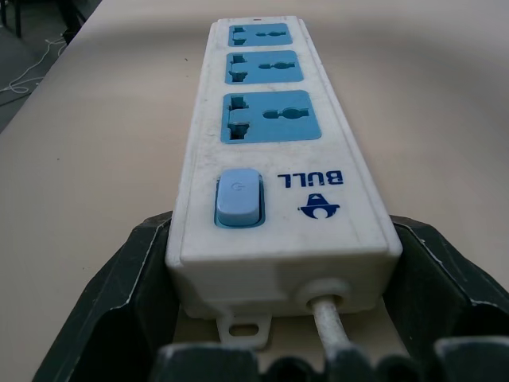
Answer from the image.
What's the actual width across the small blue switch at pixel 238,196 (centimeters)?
approx. 1.1 centimeters
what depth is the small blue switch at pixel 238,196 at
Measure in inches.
approx. 3.1 inches
